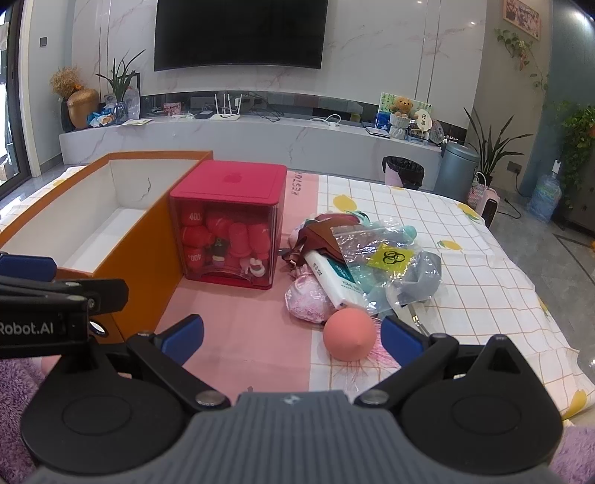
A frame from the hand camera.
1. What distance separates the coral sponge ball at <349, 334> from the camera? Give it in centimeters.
Around 25.3 cm
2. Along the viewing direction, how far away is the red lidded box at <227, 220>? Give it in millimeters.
Around 292 mm
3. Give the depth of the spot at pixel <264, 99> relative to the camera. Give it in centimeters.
Around 174.2 cm
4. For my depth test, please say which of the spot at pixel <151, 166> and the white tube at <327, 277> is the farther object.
The spot at pixel <151, 166>
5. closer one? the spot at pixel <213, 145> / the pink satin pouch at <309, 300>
The pink satin pouch at <309, 300>
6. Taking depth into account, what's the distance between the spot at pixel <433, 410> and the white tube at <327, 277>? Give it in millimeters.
Around 250 mm
